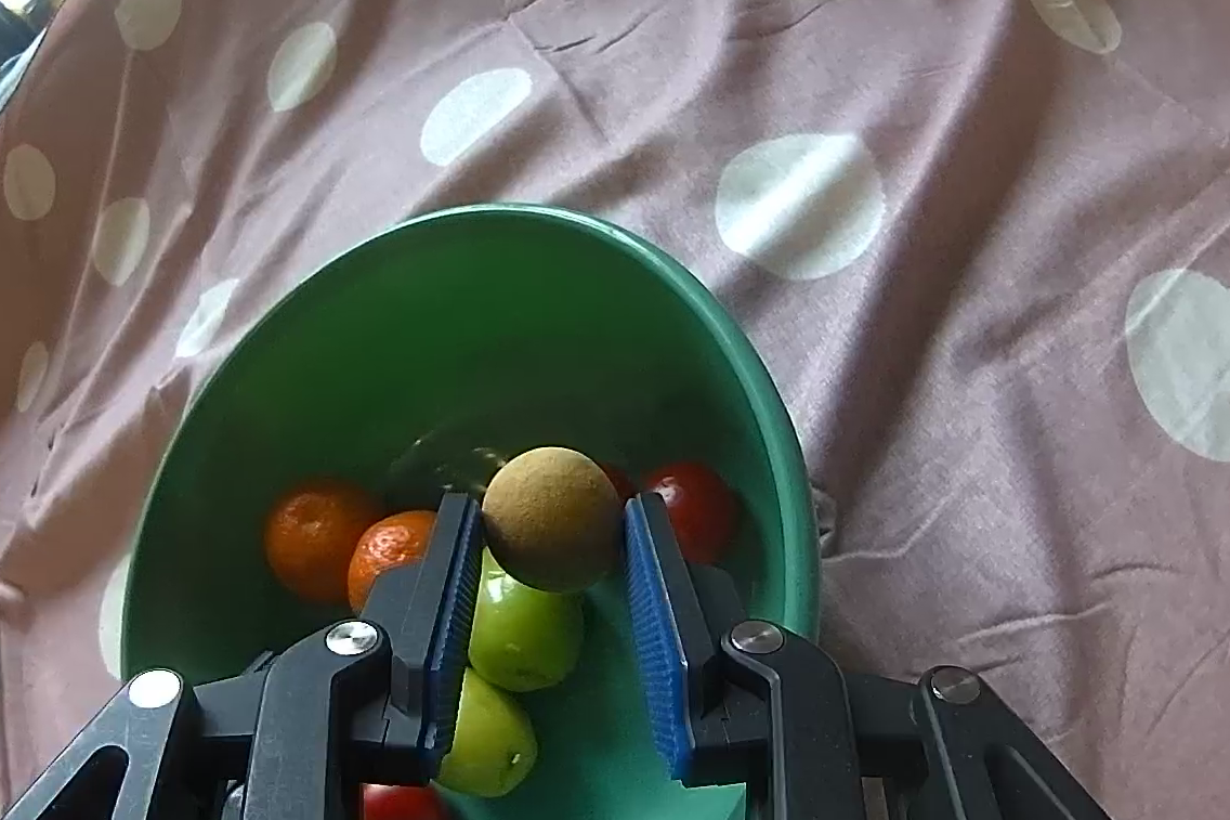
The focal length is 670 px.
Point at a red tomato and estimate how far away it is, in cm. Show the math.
Pixel: (698, 505)
Endpoints: (672, 463), (724, 550)
Apparent span = √((724 − 672)² + (550 − 463)²) = 101 px
Actual span ≈ 2.7 cm
Distance from the camera = focal length × actual span ÷ apparent span = 670 × 2.7 ÷ 101 = 17.9 cm
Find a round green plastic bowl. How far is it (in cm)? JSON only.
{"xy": [463, 338], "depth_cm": 21.0}
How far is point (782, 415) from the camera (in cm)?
11.0
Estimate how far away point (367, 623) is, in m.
0.08
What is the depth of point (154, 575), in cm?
18.3
